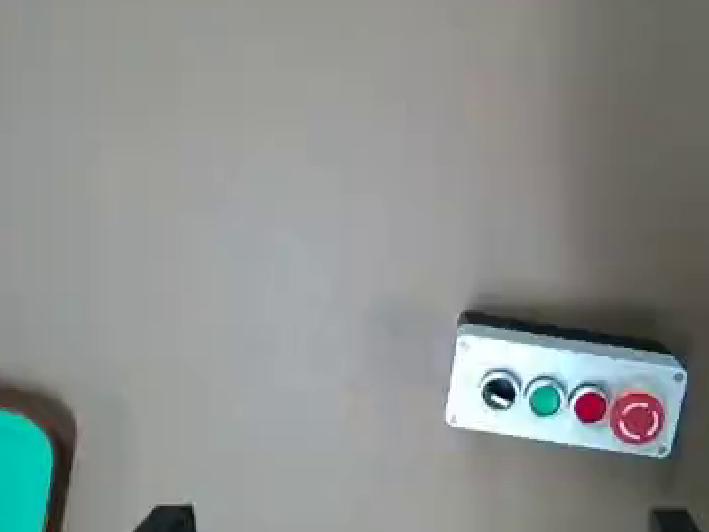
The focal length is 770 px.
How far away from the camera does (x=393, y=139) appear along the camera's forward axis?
23.42 inches

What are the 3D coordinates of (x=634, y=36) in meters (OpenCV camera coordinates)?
(0.209, -0.173, 0.552)

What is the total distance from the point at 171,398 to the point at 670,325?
0.413 m

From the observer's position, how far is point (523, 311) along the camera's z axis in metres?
0.605

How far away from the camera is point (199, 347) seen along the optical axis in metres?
0.650

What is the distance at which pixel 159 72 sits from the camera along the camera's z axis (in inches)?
24.11

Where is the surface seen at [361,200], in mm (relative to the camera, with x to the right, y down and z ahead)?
(7, -51, 607)

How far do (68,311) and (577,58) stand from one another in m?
0.452

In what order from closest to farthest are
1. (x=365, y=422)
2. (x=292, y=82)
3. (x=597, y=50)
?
(x=597, y=50) < (x=292, y=82) < (x=365, y=422)

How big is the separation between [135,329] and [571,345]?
351mm

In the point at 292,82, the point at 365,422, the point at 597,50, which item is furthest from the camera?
the point at 365,422

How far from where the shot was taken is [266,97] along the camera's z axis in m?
0.603

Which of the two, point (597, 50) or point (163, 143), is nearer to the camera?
point (597, 50)

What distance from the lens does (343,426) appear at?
645 millimetres

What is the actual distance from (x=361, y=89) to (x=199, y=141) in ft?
0.435

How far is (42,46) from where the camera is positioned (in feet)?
2.041

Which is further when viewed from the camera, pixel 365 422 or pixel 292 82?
pixel 365 422

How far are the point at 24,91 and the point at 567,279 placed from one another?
44.5 centimetres

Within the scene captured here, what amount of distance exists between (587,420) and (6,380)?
47.4 centimetres

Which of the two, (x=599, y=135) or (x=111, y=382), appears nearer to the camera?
(x=599, y=135)

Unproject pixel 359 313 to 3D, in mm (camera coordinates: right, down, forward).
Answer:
(6, 38, 625)

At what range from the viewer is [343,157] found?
0.603 m

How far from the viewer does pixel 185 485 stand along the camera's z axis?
2.219 feet
